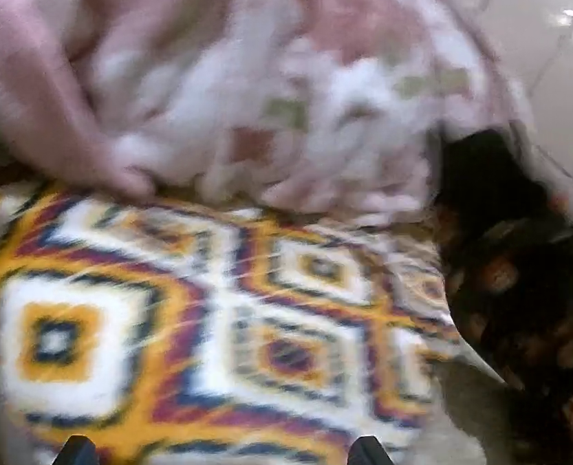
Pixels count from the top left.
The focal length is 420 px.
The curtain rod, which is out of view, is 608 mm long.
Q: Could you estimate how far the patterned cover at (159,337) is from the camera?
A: 7.7 in
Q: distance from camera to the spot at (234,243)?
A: 12.9 in
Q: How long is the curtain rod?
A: The curtain rod is 608 mm long.
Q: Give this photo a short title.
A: Assorted patterned fabrics up close
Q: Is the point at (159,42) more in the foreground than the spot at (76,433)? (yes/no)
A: No
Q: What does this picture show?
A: It is a blurry close-up of soft fabrics with different patterns, with two dark tips poking in at the bottom edge.
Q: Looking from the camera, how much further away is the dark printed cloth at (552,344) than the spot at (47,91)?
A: 1.5 in
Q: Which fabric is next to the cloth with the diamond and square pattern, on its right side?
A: The dark printed fabric
